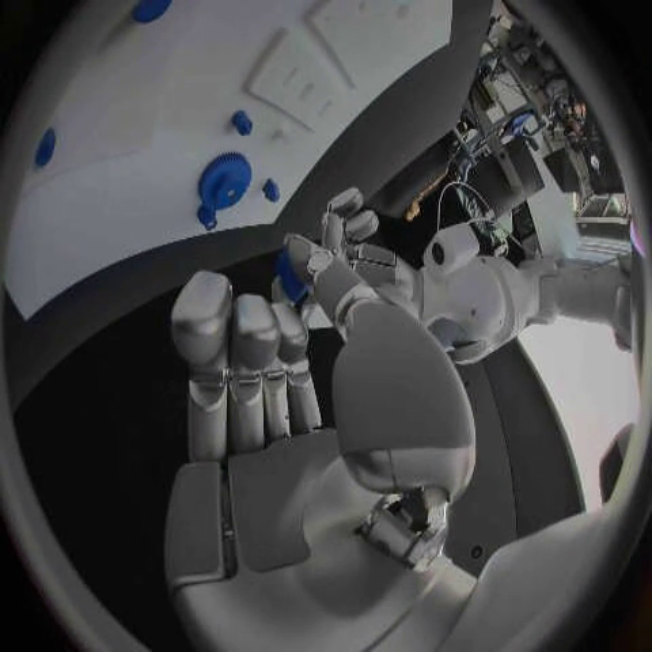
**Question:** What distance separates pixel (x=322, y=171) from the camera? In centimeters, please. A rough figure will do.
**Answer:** about 29 cm

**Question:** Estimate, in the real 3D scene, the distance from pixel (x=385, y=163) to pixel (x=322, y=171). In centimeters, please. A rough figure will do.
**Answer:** about 23 cm

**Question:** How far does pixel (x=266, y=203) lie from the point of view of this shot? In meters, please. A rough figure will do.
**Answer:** about 0.26 m

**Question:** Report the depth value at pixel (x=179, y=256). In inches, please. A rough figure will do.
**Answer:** about 8 in

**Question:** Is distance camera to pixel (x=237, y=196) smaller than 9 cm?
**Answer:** no

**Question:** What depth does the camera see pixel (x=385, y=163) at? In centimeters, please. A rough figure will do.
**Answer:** about 40 cm

